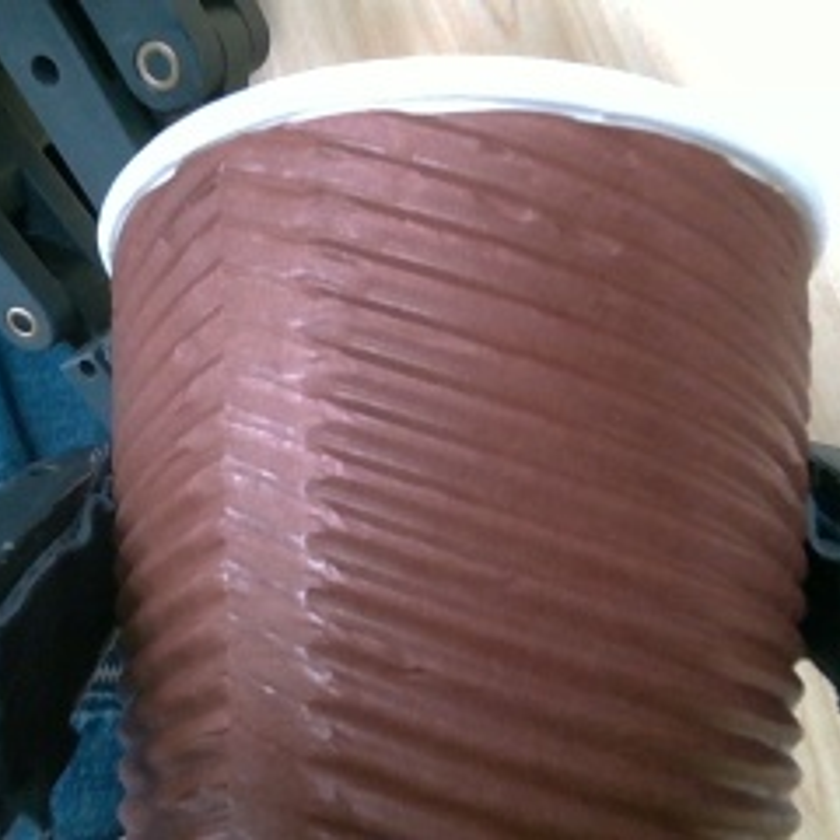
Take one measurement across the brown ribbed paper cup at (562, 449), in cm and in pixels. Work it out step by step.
Actual span ≈ 6.8 cm
Endpoints: (117, 449), (806, 449)
Span in pixels = 806 - 117 = 689 px
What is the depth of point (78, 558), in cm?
7.5
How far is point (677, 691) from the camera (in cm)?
6.1
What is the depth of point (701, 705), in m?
0.06
